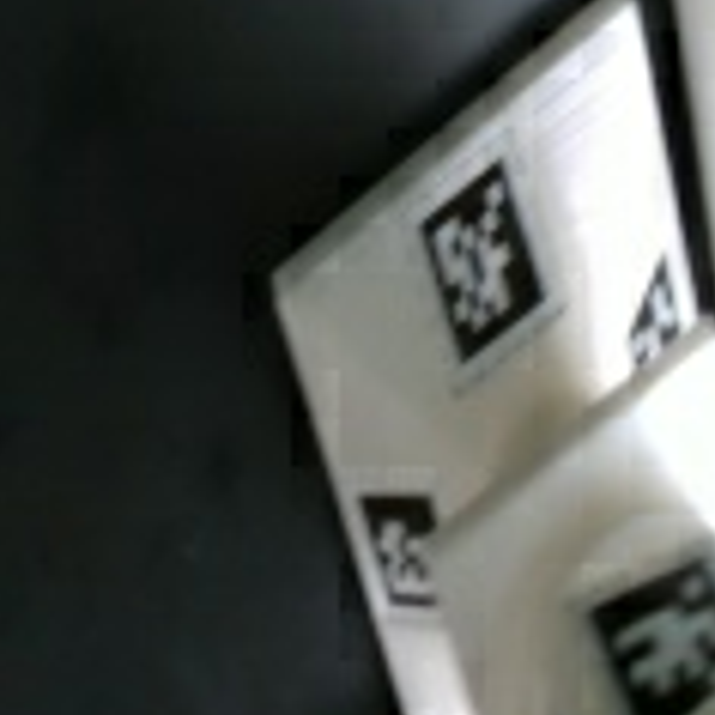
What's the camera depth reading for the surface at 69,402?

about 220mm

I'm trying to tell which is farther from the camera, the surface at 651,39 or the surface at 687,542.

the surface at 651,39

How far is the surface at 124,669 from where the picture was taken?

about 240mm

Looking at this photo, what's the depth of the surface at 21,239?

about 209mm

Distance between the surface at 21,239 and the surface at 415,384 please

about 92mm

Along the viewing direction, how far away is the surface at 493,172?

about 219mm

For this image, determine the depth of the surface at 415,384.

about 224mm

Now find how far the surface at 69,402 is from the surface at 124,669.

about 44mm

